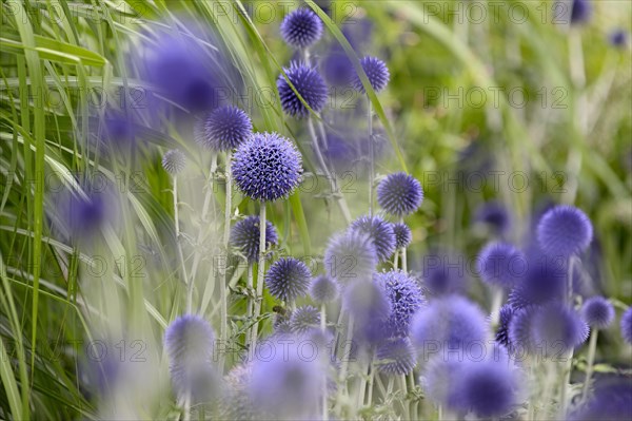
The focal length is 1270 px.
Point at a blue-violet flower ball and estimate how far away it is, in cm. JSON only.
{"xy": [267, 167], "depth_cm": 76.2}
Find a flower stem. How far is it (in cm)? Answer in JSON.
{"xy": [259, 276], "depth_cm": 76.4}
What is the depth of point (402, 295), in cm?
75.4
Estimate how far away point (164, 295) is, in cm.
90.3
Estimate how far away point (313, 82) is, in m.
0.934
